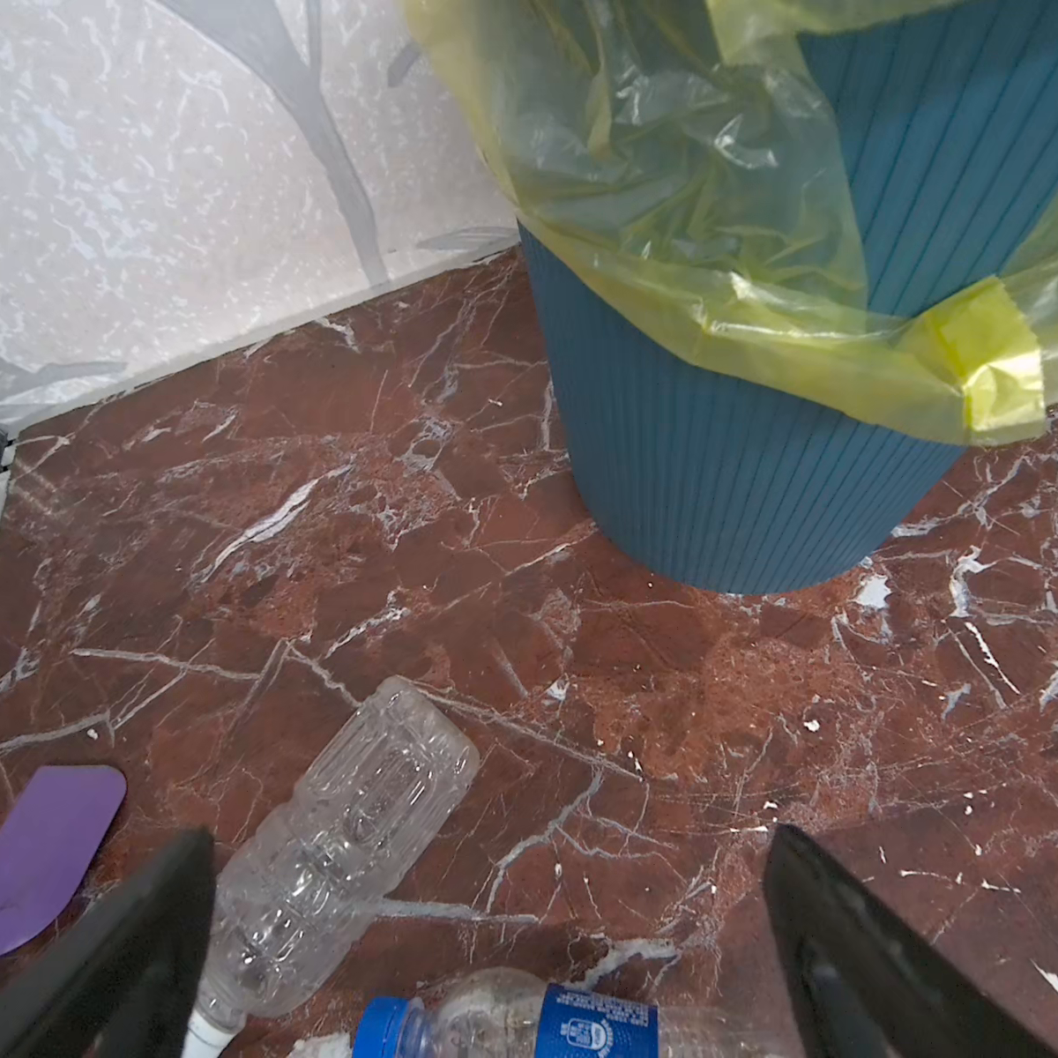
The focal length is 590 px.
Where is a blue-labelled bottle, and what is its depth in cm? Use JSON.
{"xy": [560, 1023], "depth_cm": 20.9}
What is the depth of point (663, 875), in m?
0.266
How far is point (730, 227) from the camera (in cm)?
14.0
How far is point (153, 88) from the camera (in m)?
0.400
